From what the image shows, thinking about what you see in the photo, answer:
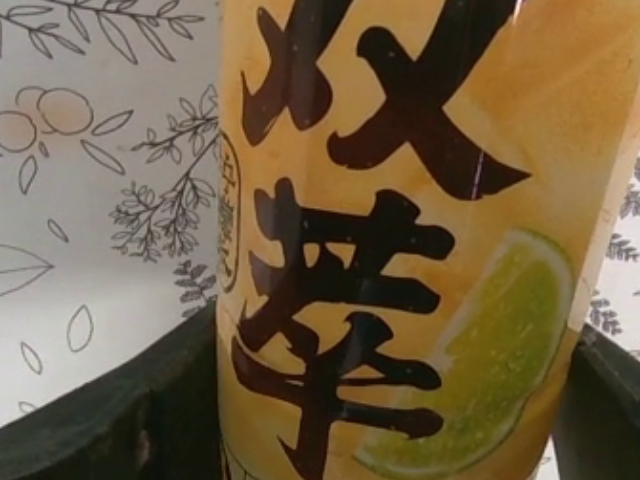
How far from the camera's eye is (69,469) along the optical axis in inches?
3.04

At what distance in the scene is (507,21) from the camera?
0.075 meters

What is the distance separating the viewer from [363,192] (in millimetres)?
85

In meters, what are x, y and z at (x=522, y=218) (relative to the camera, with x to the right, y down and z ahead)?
(0.024, -0.002, 0.085)

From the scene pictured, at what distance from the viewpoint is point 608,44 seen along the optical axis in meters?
0.077

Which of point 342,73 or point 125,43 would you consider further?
point 125,43

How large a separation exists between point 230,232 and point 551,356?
1.82 inches

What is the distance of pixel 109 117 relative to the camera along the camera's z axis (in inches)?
5.59

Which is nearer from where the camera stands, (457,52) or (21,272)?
(457,52)

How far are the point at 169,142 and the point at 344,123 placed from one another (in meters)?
0.070

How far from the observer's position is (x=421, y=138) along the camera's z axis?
81 millimetres

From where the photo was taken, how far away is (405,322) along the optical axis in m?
0.091

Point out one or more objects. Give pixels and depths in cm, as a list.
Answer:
- amber bottle (440, 148): 8.1 cm

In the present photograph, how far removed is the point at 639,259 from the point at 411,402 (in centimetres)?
9.3

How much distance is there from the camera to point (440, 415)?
97mm

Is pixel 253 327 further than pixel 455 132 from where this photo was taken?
Yes

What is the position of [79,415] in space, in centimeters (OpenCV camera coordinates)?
(-2.9, 2.1, 9.4)
